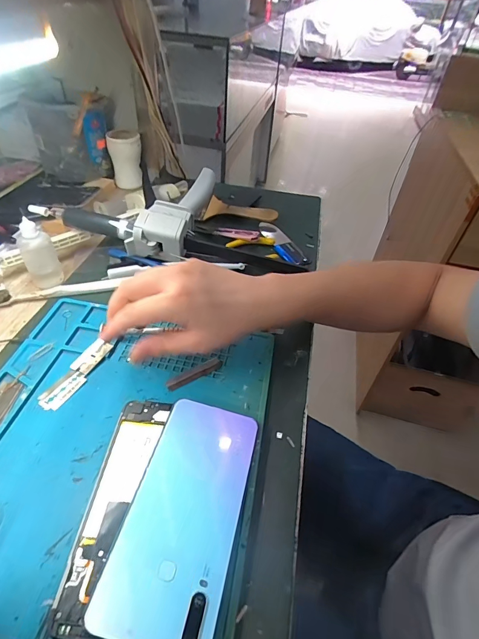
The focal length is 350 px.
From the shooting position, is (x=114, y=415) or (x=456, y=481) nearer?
(x=114, y=415)

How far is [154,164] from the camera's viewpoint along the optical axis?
0.61 m

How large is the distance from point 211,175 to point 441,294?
33.3 centimetres

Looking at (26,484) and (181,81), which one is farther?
(181,81)

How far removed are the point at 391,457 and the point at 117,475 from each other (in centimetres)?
109.0

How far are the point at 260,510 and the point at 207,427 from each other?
0.07 meters

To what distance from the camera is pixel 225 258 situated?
0.45 meters

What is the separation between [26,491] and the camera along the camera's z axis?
0.25m

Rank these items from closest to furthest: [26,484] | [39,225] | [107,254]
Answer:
[26,484] < [107,254] < [39,225]

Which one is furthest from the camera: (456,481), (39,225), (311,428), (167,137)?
(456,481)

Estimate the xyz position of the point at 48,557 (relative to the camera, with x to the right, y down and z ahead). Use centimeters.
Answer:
(-12.5, 15.4, 22.8)

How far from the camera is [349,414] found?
1.26 meters

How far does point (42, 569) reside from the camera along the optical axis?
0.22 metres

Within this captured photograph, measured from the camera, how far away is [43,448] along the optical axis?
0.28 m

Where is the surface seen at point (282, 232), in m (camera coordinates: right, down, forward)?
(0.064, -0.129, 0.521)

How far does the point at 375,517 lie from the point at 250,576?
33.9cm

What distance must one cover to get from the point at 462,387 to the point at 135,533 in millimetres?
1006

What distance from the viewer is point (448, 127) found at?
89.6 cm

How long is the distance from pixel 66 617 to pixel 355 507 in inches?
16.39

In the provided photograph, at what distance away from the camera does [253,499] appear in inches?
10.23

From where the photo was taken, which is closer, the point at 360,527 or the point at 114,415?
the point at 114,415

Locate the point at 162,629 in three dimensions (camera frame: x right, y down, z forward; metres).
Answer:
(-0.043, 0.173, 0.196)

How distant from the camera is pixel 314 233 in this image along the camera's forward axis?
1.718 feet
